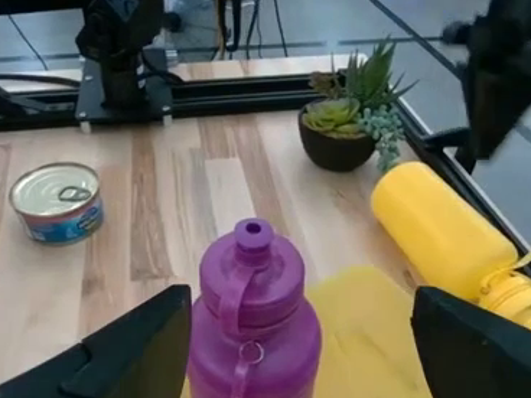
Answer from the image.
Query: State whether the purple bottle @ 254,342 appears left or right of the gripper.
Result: Left.
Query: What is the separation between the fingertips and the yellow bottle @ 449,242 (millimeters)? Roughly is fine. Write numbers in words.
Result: Three hundred thirty-four millimetres.
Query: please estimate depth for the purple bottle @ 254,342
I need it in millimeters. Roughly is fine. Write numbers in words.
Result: Two hundred twelve millimetres.
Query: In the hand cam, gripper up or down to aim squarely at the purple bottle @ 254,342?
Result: Down.
